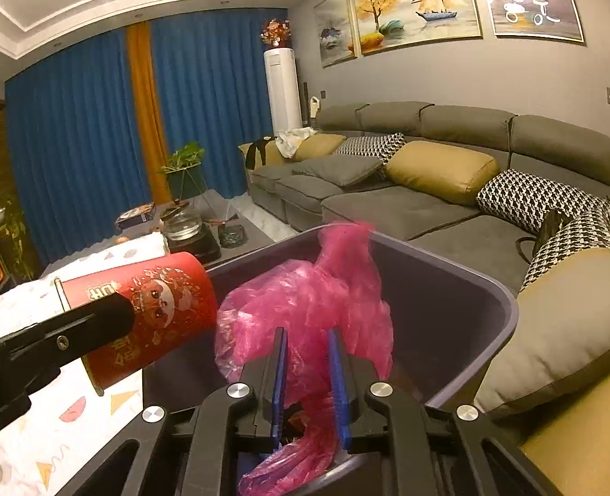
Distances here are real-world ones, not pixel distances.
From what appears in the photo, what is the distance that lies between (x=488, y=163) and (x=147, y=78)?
3232 mm

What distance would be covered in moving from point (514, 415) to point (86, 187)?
11.719ft

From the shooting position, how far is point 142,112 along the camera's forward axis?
2.459 meters

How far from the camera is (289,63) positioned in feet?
8.935

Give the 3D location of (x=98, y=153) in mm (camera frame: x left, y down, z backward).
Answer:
(2233, -1074, -2336)

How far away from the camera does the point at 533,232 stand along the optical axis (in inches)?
33.57

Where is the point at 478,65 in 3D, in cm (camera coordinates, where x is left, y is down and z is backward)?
(-105.8, -116.2, -122.9)

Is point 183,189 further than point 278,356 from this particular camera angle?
Yes

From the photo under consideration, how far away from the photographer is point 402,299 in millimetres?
248

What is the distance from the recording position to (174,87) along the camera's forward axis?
2530 mm

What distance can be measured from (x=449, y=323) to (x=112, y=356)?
226mm

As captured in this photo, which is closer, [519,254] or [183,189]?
[519,254]

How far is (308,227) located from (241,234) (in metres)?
0.790

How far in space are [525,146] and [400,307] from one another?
1.419 metres

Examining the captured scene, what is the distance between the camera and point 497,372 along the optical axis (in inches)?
12.06

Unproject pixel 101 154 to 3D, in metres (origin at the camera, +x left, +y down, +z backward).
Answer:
(2.202, -1.059, -2.364)

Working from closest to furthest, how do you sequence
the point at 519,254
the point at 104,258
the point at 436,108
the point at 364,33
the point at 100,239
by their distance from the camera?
the point at 104,258 < the point at 519,254 < the point at 436,108 < the point at 364,33 < the point at 100,239

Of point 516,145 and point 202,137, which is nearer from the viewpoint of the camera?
point 516,145

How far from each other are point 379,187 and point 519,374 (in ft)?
4.692

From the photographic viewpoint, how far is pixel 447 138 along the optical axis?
1479 millimetres

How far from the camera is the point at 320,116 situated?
8.859 ft

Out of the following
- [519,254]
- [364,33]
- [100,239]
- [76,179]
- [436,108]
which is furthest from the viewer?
[100,239]

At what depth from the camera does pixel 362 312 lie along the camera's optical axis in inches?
5.32
